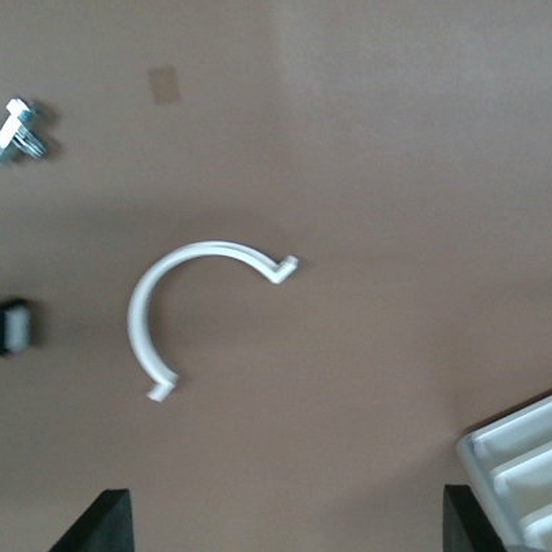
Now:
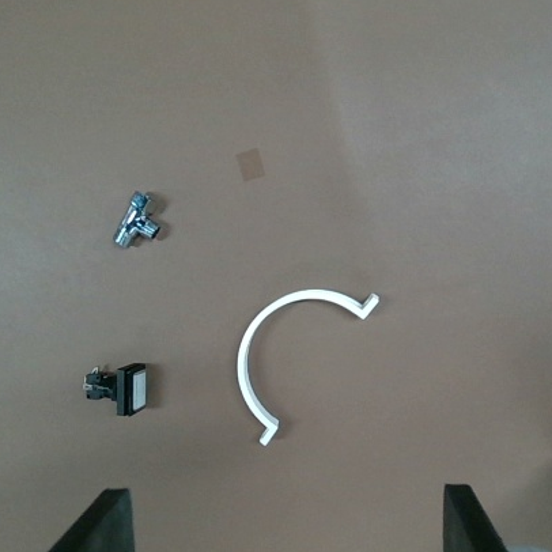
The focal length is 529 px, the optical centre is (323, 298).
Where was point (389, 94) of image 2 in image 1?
[340, 24]
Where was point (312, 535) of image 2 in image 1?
[199, 488]
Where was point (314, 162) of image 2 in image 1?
[241, 94]
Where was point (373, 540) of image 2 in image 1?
[261, 498]
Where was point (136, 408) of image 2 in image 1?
[11, 346]
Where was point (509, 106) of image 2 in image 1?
[474, 63]
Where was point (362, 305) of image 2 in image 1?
[277, 266]
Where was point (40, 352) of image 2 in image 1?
out of view
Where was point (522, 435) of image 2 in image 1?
[424, 415]
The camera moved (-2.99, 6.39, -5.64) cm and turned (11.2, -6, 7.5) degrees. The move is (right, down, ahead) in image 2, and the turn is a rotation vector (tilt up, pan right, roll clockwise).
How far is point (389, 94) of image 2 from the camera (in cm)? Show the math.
Match in image 1: (340, 24)
Lens distortion: small
With the camera's turn undone = (340, 24) rotated by (-11.2, 6, -7.5) degrees = (365, 140)
Disparity in y = 140 - 94 = 46 px
Pixels from centre = 140 - 298 = -158 px
Depth = (focal length * move down - pixels from centre * move ahead) / disparity = (529 * 6.39 - (-158) * (-5.64)) / 46 = (3380.31 - 891.12) / 46 = 2489.19 / 46 = 54.1 cm
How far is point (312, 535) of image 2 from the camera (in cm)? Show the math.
Match in image 1: (199, 488)
Lens distortion: small
With the camera's turn undone = (199, 488) rotated by (-11.2, 6, -7.5) degrees = (282, 623)
Disparity in y = 623 - 535 = 88 px
Pixels from centre = 623 - 298 = 325 px
Depth = (focal length * move down - pixels from centre * move ahead) / disparity = (529 * 6.39 - 325 * (-5.64)) / 88 = (3380.31 - (-1833)) / 88 = 5213.31 / 88 = 59.2 cm
